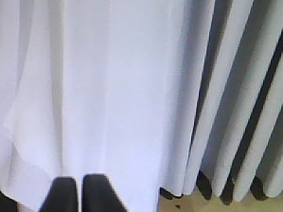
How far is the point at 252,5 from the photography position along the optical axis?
3.633 ft

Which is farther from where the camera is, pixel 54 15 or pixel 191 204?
pixel 191 204

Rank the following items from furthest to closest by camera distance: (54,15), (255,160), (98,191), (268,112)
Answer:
1. (255,160)
2. (268,112)
3. (54,15)
4. (98,191)

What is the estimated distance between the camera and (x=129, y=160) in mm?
1077

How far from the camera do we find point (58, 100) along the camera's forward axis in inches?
37.39

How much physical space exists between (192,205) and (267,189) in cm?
21.3

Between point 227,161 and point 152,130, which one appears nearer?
point 152,130

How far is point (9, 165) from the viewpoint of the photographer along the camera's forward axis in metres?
1.011

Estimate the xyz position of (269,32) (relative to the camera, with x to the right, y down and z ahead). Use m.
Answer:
(0.280, -0.164, 1.087)

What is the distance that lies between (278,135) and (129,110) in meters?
0.499

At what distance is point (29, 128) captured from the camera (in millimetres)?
995

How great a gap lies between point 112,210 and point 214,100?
43.16 inches

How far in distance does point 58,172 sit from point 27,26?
0.335 m

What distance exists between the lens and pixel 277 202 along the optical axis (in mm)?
1456

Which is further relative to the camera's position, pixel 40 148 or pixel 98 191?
pixel 40 148

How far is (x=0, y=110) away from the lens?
97.8 cm

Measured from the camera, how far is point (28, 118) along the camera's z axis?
3.244ft

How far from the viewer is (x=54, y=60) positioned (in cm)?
92.1

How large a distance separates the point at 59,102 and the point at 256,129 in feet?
1.779

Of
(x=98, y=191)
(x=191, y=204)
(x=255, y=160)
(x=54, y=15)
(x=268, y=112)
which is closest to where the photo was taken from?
(x=98, y=191)

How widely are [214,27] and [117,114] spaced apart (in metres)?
0.303

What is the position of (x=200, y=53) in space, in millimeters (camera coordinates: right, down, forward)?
(132, -119, 1086)

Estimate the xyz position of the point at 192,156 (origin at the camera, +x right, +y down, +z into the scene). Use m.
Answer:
(0.135, 0.135, 1.289)
